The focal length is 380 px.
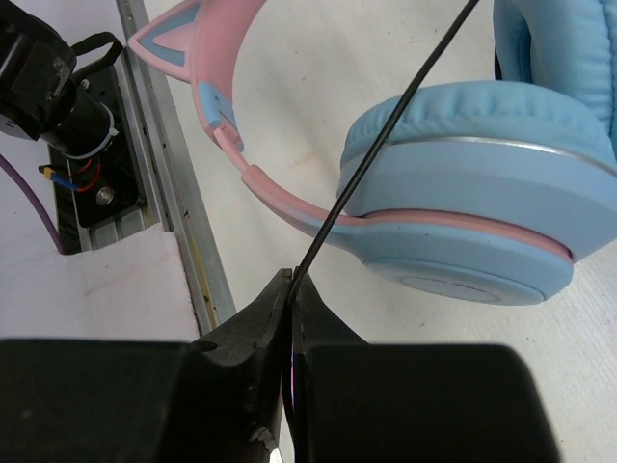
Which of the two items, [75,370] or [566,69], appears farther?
[566,69]

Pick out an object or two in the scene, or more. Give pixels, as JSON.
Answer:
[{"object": "cable", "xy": [380, 141]}]

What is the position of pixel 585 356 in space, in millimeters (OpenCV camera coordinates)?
(188, 81, 254)

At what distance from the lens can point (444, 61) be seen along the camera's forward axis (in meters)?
0.34

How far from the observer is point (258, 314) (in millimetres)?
97

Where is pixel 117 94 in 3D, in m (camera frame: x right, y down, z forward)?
(-0.213, -0.159, 0.415)

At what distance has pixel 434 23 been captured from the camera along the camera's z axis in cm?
35.5

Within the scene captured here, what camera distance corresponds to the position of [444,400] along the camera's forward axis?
0.03m

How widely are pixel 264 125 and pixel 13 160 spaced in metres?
0.30

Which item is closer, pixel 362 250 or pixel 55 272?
pixel 362 250

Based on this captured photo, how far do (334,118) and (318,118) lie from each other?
1.5 centimetres

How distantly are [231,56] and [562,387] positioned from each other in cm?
29.0

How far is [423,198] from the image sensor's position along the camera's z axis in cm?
10.9

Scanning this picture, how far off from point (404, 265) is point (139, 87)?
16.60 inches

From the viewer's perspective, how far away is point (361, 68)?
35.8cm

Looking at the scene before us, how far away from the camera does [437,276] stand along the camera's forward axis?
4.97 inches

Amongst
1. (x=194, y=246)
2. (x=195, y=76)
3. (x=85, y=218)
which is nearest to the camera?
(x=195, y=76)

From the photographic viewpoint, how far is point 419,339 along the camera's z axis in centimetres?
28.0
